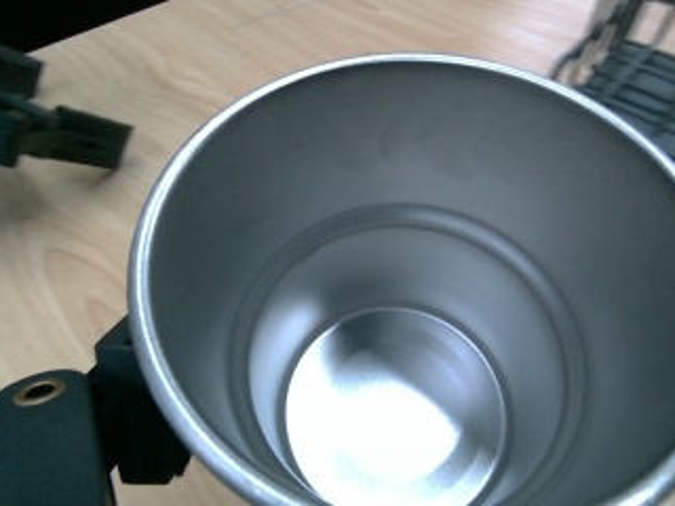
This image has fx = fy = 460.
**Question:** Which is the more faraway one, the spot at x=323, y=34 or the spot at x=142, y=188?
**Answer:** spot at x=323, y=34

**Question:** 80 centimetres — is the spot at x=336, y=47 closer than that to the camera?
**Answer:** yes

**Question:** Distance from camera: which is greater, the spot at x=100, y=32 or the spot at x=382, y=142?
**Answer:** spot at x=100, y=32

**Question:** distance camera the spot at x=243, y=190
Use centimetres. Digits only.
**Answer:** 7.2

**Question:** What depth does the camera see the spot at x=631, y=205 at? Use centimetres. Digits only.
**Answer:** 6.2

